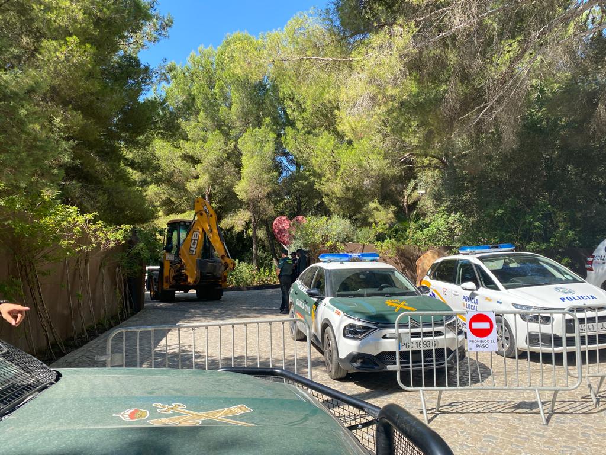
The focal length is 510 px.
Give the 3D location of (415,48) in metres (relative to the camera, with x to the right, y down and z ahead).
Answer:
(2.42, -3.86, 11.09)

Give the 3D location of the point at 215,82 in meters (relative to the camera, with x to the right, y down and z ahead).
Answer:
(-5.77, -9.57, 33.94)

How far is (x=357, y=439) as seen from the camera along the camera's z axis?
2316 millimetres

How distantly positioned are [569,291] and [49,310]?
875 cm

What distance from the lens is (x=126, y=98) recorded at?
15023 mm

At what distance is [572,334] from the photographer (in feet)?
22.5

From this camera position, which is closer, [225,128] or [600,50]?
[600,50]

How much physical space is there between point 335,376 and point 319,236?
602 inches

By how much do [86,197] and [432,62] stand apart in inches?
377

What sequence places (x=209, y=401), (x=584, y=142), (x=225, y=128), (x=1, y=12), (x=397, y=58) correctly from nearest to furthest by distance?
(x=209, y=401)
(x=1, y=12)
(x=397, y=58)
(x=584, y=142)
(x=225, y=128)

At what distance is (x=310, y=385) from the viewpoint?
10.2ft

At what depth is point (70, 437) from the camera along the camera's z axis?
5.72ft

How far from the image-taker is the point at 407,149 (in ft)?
62.0

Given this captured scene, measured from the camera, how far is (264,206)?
102ft

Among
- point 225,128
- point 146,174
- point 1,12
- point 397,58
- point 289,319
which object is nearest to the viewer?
point 289,319

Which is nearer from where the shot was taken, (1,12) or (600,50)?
(1,12)

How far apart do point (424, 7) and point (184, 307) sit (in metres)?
11.5

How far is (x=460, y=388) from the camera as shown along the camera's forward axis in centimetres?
534

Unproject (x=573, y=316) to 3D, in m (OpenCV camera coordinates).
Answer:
(2.87, 0.94, 5.44)

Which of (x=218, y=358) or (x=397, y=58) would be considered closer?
(x=218, y=358)

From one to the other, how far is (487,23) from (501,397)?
27.6 feet

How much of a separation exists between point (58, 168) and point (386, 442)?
1186 cm

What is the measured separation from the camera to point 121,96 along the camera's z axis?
46.0ft
